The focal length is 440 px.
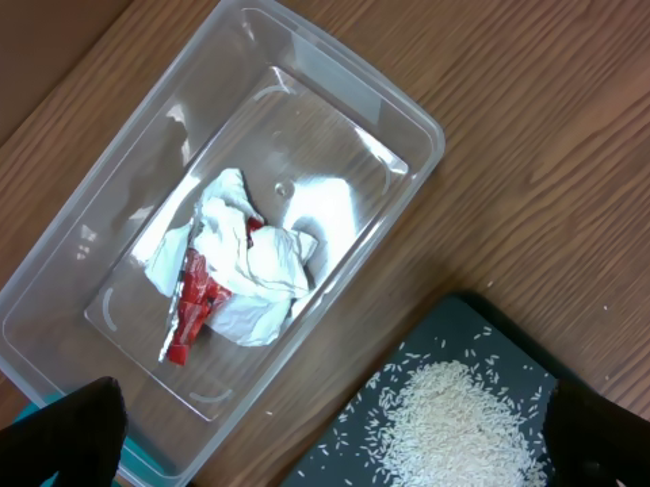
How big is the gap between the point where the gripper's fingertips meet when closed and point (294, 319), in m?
0.274

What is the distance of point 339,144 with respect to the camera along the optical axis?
1.267 feet

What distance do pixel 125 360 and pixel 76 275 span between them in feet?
0.300

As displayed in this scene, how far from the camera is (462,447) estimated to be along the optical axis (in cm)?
36.8

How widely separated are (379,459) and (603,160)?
31.8cm

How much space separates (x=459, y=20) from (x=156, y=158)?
286mm

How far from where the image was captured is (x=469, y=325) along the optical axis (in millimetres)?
369

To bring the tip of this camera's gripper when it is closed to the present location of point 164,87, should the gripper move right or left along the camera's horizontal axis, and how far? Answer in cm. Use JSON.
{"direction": "left", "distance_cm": 11.2}

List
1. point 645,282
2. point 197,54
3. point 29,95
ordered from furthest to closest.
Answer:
point 29,95 → point 645,282 → point 197,54

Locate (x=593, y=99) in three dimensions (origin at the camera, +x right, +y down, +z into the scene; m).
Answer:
(0.229, -0.123, 0.366)

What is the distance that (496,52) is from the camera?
37.6cm

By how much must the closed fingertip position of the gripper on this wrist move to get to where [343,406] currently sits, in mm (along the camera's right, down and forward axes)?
(14, 108, 289)

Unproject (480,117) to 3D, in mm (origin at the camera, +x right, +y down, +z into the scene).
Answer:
(134, -110, 376)

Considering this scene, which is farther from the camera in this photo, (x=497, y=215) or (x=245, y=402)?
(x=497, y=215)

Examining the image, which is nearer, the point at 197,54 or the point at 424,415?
the point at 197,54

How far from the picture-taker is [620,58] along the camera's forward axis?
1.196 ft

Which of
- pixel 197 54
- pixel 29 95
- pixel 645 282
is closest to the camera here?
pixel 197 54

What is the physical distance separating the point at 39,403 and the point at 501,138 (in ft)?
1.341

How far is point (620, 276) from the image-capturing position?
14.26 inches

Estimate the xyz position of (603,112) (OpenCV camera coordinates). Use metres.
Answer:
(0.237, -0.111, 0.365)

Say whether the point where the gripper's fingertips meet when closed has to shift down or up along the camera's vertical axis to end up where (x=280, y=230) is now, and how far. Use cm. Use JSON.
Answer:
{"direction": "up", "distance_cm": 4.5}

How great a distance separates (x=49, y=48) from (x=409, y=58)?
0.310 m

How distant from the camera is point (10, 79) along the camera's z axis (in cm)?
36.9

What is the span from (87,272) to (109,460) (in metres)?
0.333

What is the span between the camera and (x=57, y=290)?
0.355 meters

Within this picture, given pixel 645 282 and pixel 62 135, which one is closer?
pixel 645 282

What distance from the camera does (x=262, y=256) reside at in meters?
0.357
